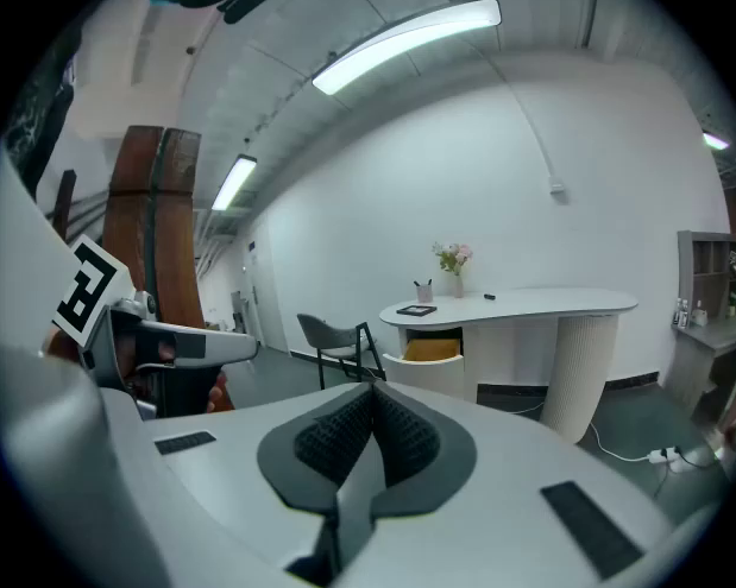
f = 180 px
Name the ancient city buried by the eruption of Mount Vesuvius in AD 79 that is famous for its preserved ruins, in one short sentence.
The city was Pompeii.

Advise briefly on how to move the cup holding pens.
Grip it gently and keep it upright.

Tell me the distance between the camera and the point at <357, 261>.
The depth of the point at <357, 261> is 5.2 ft.

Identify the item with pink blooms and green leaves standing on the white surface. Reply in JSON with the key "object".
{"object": "vase of flowers"}

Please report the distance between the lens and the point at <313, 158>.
The point at <313, 158> sits 5.8 ft from the camera.

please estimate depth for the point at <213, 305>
Along the camera's viewing axis, the point at <213, 305> is 15.0 ft out.

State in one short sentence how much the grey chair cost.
I can't tell the chair's price from the photo.

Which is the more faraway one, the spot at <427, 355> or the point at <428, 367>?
Between the spot at <427, 355> and the point at <428, 367>, the one lying at greater depth is the spot at <427, 355>.

